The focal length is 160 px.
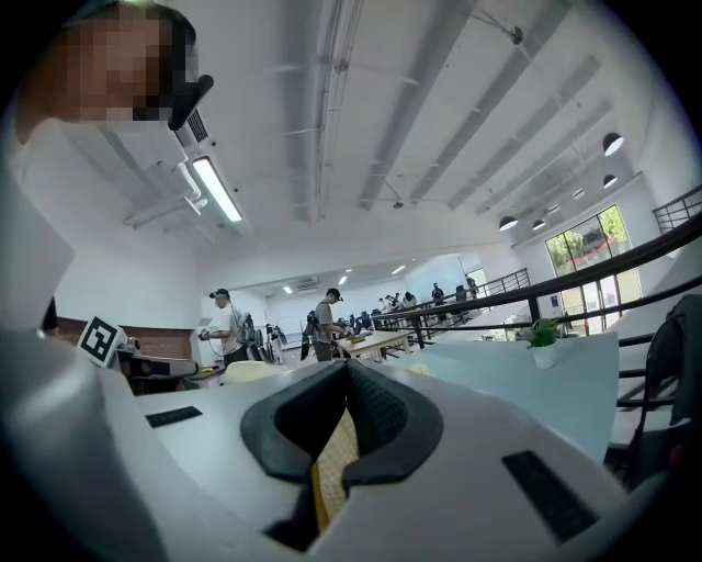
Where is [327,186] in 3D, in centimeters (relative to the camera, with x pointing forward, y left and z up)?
(270.0, 40.3, 163.8)

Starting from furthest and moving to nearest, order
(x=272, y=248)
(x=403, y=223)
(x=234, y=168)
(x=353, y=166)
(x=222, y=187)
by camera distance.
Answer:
(x=403, y=223) → (x=272, y=248) → (x=353, y=166) → (x=234, y=168) → (x=222, y=187)

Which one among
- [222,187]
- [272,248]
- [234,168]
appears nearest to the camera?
[222,187]

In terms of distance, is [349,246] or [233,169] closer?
[233,169]

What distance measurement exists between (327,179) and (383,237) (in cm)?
191.0

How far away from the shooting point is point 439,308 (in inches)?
59.43

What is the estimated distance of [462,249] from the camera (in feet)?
14.402

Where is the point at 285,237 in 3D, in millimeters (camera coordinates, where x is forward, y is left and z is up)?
(3475, 1424, 906)

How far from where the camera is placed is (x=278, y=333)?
5175mm

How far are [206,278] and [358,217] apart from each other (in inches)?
148.44

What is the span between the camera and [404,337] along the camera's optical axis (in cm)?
196.0

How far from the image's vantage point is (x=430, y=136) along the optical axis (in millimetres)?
2260

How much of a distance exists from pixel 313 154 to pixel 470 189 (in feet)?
13.915

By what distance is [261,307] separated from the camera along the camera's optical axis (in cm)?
591.3

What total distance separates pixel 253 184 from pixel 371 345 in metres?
2.987

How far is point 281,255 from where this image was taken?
337.0 cm

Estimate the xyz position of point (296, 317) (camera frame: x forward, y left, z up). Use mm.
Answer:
(5514, 1852, -1353)

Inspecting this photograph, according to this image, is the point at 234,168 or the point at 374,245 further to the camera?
the point at 374,245

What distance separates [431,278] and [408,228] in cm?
219.4

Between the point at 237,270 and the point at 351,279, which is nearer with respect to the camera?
the point at 237,270

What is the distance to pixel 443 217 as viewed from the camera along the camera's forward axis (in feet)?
14.422

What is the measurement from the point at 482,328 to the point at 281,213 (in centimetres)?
369.7

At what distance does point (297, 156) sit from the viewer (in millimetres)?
2079
